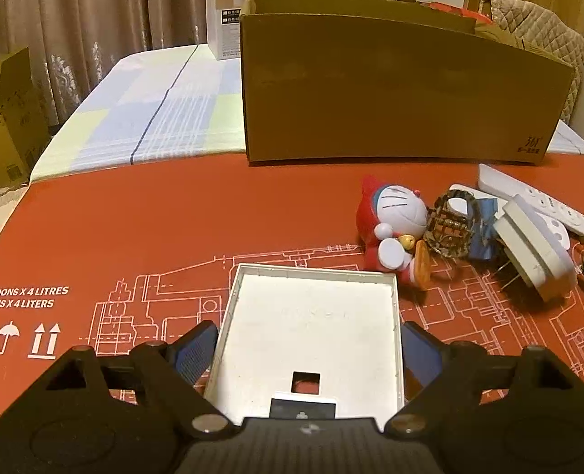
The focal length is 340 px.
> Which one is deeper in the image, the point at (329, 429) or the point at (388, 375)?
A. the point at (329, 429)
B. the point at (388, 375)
B
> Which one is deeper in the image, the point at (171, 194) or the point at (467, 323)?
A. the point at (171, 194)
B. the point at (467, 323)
A
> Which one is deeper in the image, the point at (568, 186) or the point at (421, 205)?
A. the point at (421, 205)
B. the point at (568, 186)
B
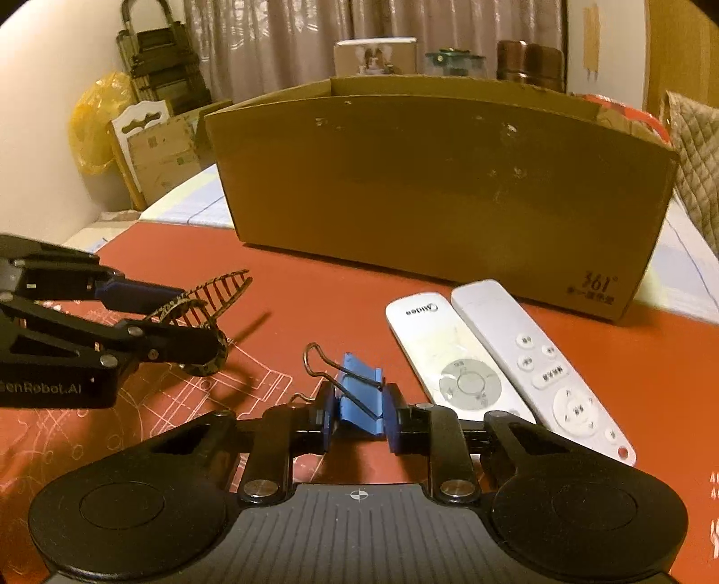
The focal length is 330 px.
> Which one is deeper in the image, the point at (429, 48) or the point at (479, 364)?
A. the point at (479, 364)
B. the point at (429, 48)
B
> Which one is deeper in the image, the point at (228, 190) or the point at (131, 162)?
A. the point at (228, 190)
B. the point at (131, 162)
B
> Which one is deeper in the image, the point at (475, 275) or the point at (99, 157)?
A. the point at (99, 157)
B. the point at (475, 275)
A
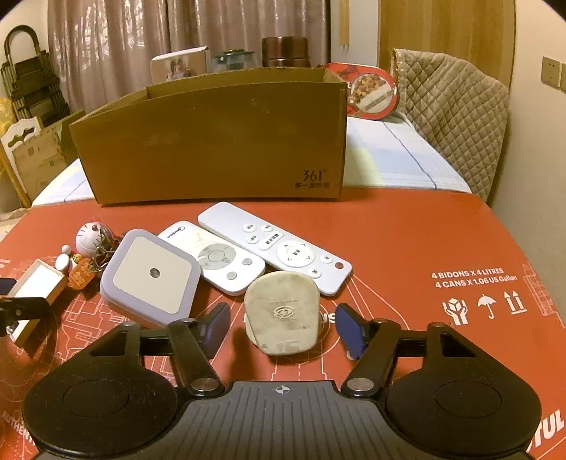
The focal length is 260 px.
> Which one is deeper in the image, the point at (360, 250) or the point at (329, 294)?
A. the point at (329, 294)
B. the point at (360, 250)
B
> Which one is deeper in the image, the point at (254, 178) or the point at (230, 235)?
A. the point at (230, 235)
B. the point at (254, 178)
B
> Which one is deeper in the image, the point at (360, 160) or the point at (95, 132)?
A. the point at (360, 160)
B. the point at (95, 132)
A
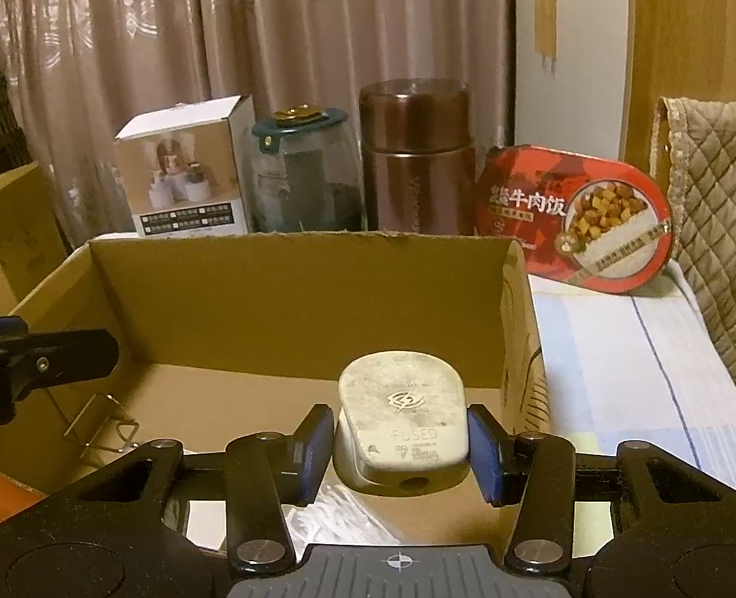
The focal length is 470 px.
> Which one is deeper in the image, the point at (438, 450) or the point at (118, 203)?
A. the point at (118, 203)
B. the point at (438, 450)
A
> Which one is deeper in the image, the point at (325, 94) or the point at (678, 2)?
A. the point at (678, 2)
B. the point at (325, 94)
B
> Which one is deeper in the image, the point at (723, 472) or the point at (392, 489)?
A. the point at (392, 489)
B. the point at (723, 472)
B
